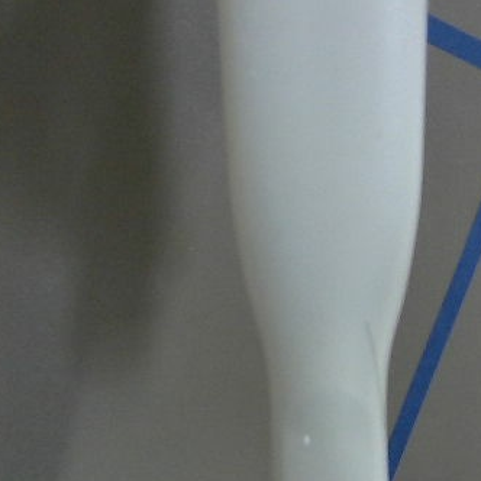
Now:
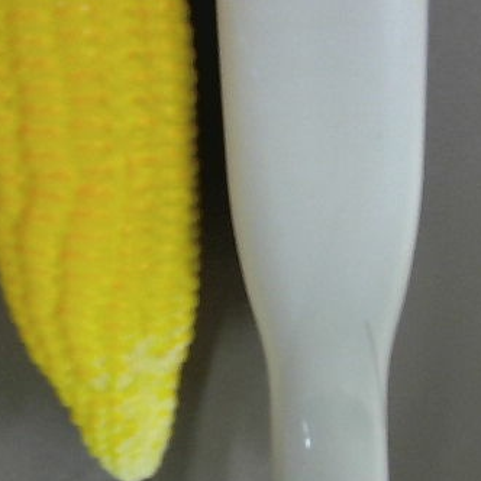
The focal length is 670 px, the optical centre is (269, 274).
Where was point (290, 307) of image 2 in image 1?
moved
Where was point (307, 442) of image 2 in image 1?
moved
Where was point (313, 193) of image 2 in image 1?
moved
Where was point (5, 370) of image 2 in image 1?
out of view
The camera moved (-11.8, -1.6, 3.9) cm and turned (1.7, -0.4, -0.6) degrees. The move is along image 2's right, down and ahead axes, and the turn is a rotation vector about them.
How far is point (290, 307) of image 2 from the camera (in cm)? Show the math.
Same point in image 1: it moved, so can't triangulate
Depth by eye ~ 12.3 cm
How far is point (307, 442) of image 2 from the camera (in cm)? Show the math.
Same point in image 1: it moved, so can't triangulate
Depth by eye ~ 12.2 cm
